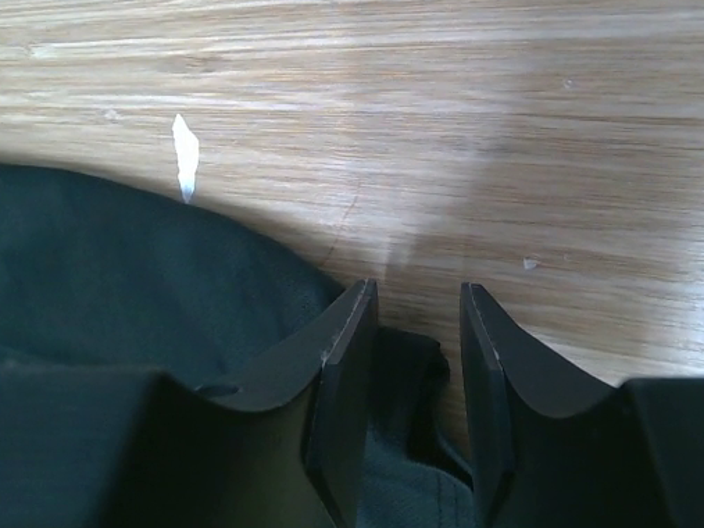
[INFO] the black cloth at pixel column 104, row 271 lateral offset relative to the gripper: Left: 122 mm.
[INFO] forward fingertip travel left to the black cloth: 38 mm.
